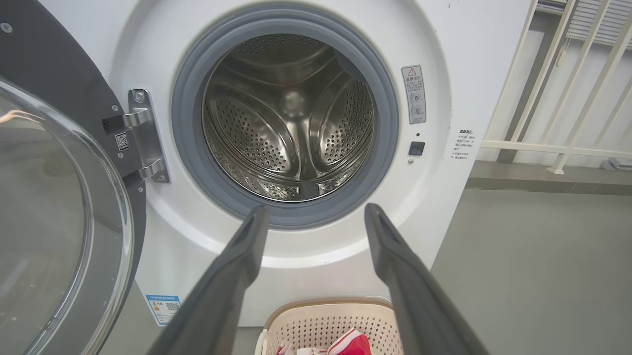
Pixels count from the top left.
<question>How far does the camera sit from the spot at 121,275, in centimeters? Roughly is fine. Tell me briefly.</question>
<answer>Along the camera's viewing axis, the spot at 121,275 is 27 centimeters out.</answer>
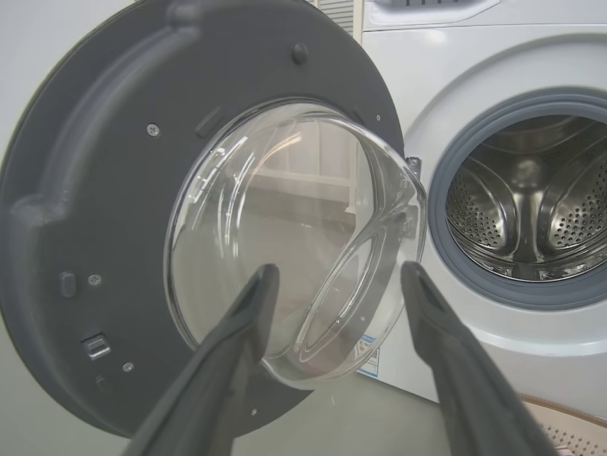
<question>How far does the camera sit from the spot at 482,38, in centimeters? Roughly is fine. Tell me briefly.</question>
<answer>Along the camera's viewing axis, the spot at 482,38 is 41 centimeters out.</answer>
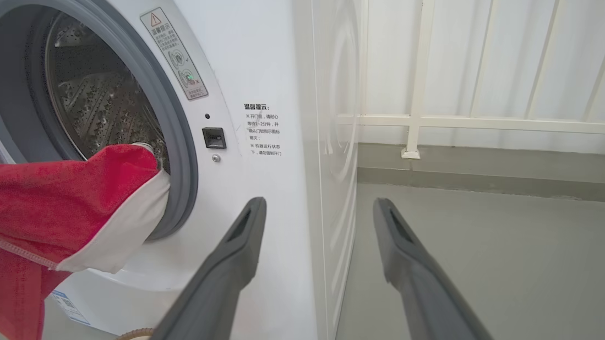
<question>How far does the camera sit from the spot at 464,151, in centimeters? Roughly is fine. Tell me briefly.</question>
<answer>Along the camera's viewing axis, the spot at 464,151 is 115 centimeters out.</answer>
